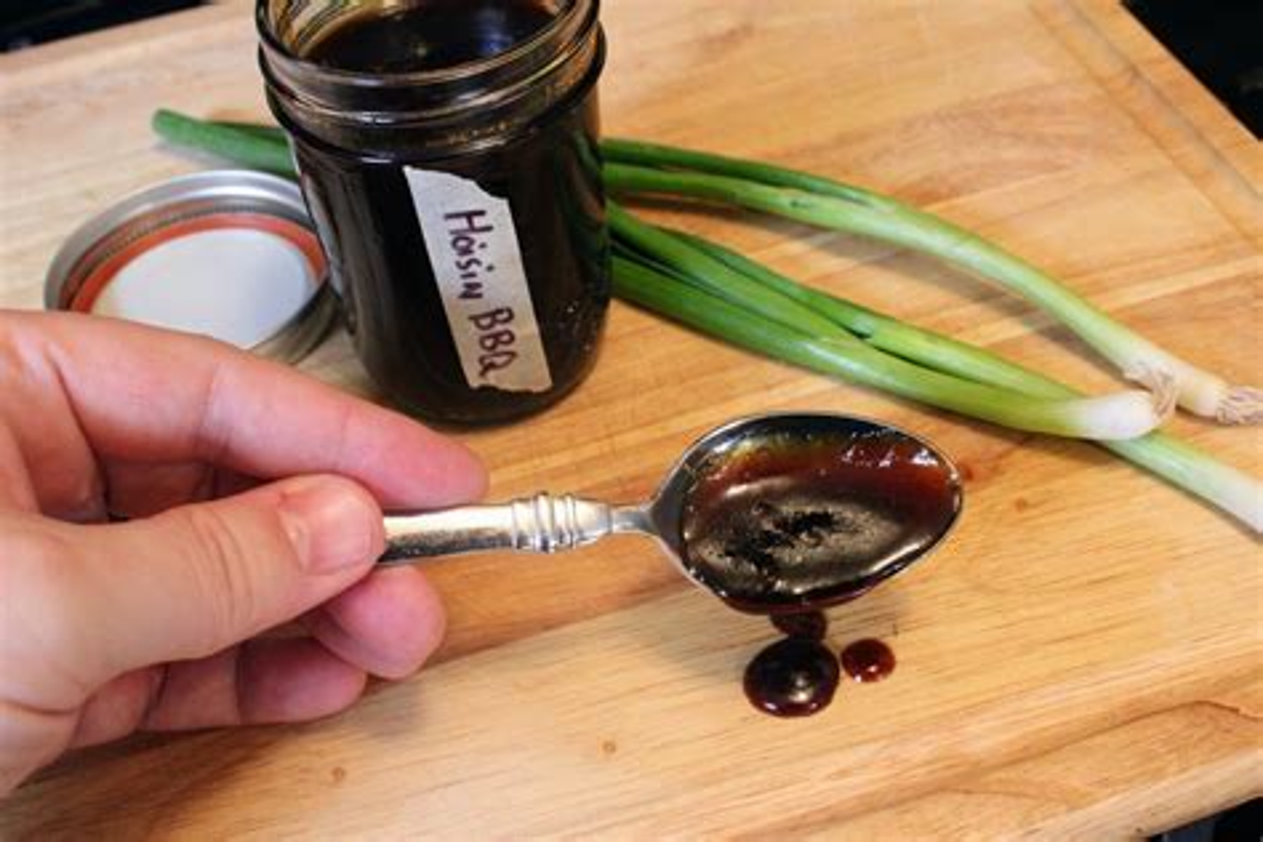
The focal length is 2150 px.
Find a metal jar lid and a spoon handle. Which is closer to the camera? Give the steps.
Metal jar lid: pixel (203, 262), depth ≈ 54.8 cm
Spoon handle: pixel (502, 528), depth ≈ 42.3 cm
Depths: 42.3 < 54.8
Answer: spoon handle
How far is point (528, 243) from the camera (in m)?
0.463
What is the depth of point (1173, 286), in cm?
50.4
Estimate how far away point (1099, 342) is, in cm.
48.6
